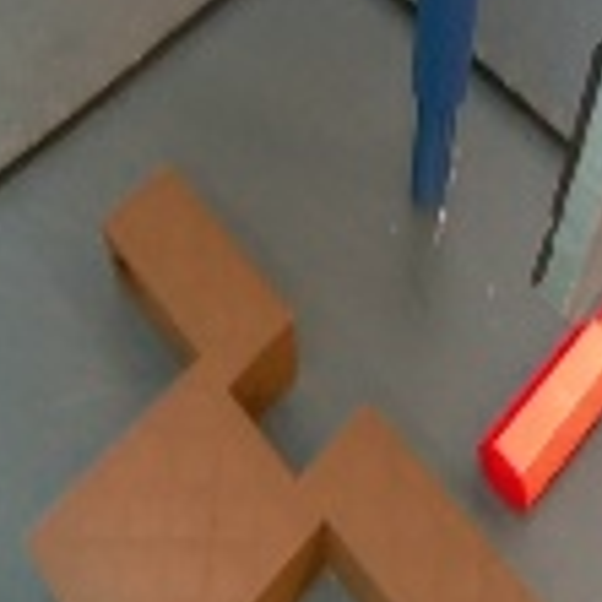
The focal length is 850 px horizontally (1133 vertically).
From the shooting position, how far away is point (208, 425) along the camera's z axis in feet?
0.901

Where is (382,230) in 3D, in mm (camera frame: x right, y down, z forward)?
(33, -22, 344)

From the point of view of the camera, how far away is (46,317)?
33.2 cm

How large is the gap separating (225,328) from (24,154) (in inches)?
5.26

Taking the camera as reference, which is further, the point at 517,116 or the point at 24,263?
the point at 517,116

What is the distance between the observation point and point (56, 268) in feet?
1.121

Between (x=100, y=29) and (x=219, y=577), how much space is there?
0.200 meters

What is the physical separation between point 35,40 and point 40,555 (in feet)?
0.573

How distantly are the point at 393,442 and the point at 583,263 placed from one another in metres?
0.143

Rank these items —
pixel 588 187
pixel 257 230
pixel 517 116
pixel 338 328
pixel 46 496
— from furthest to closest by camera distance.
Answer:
pixel 517 116 > pixel 257 230 > pixel 338 328 > pixel 46 496 > pixel 588 187

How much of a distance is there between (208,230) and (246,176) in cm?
5.7

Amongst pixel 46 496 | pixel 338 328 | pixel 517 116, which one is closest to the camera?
pixel 46 496

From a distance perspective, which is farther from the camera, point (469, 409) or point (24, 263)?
point (24, 263)

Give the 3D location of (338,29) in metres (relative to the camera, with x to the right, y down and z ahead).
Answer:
(0.018, -0.096, 0.397)

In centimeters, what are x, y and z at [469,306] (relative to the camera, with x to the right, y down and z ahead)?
(6.5, 0.1, 32.7)

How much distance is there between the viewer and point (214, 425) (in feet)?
0.901

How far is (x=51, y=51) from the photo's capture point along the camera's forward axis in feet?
1.184

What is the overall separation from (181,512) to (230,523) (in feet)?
0.050

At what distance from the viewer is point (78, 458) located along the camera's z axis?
0.306 m

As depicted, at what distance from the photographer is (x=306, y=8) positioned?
40.3 centimetres

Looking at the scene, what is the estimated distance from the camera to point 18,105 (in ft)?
1.170

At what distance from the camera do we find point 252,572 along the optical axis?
0.254 m

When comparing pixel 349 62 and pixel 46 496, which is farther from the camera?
pixel 349 62
